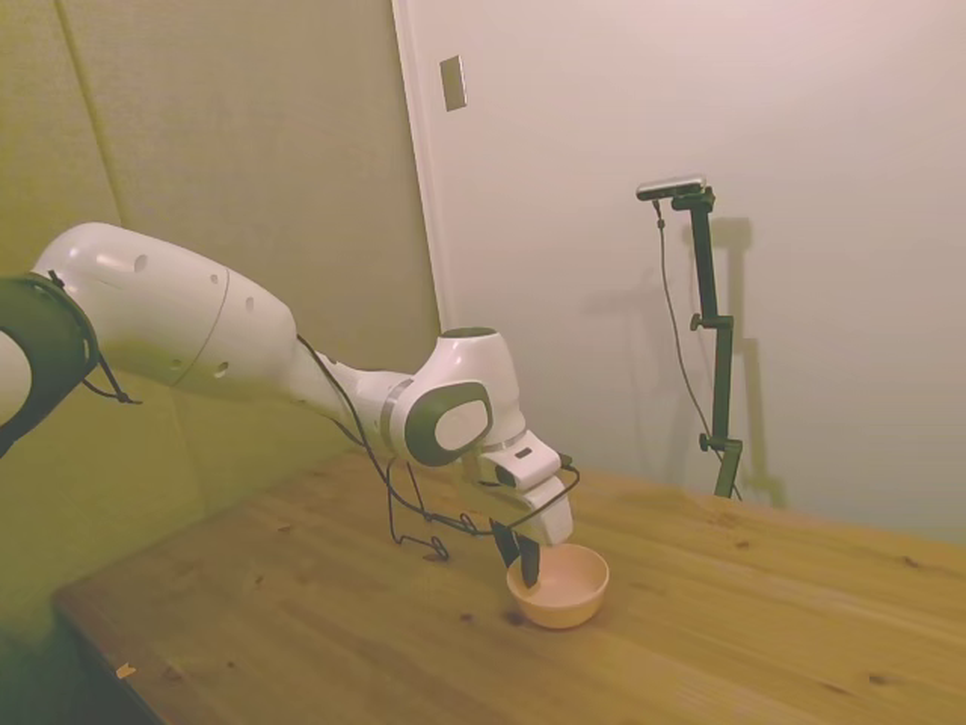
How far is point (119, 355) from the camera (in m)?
0.430
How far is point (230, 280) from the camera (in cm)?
47.1
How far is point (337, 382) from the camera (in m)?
0.661
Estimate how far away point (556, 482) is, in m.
0.674
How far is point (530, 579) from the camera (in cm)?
75.9
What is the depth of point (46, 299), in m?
0.367
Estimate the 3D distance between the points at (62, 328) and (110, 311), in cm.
4.6
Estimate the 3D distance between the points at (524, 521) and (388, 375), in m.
0.235
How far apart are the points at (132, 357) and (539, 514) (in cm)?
42.8
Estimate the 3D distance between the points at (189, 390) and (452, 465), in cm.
39.7
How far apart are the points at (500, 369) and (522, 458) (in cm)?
10.5
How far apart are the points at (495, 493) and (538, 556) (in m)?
0.103
